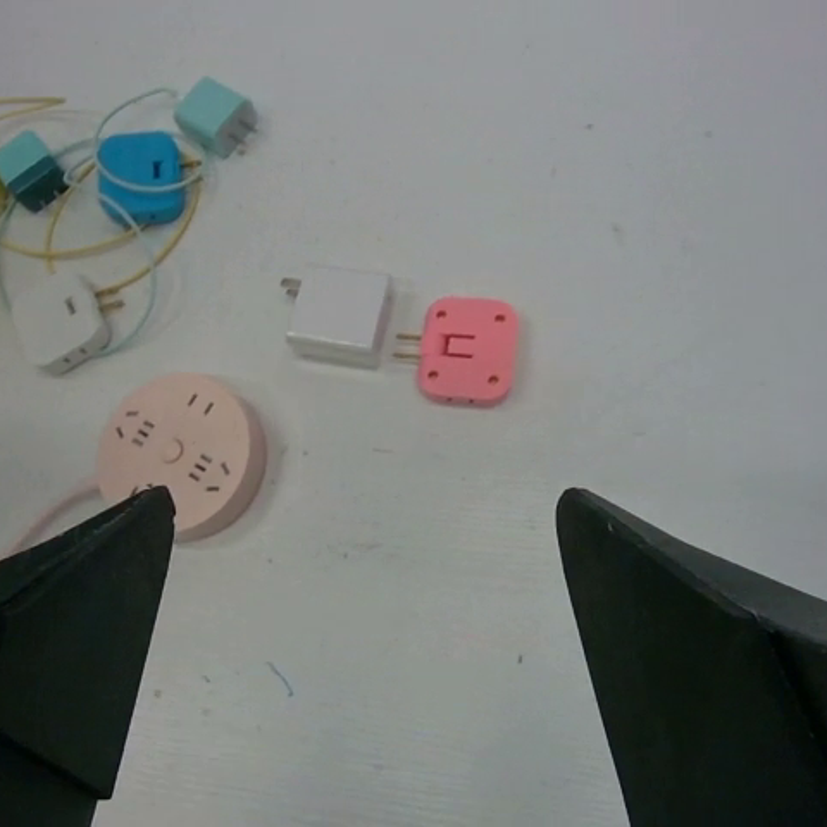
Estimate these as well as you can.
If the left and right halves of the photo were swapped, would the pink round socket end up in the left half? No.
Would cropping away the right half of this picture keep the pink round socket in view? Yes.
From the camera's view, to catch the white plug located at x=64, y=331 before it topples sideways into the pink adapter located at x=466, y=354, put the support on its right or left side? Right.
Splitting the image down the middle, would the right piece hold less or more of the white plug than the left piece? Less.
